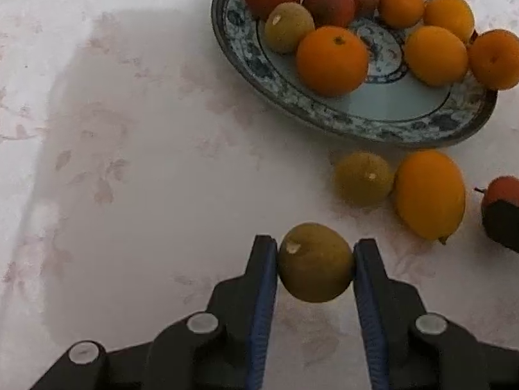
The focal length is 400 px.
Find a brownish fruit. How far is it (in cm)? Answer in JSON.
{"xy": [328, 2], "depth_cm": 20.2}
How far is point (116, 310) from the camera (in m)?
0.119
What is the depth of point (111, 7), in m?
0.206
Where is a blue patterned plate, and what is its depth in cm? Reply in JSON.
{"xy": [392, 110], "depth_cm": 20.3}
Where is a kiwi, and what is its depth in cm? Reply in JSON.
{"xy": [314, 257], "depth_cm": 11.1}
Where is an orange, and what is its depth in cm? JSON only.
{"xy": [332, 57], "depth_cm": 17.9}
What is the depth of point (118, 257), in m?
0.130
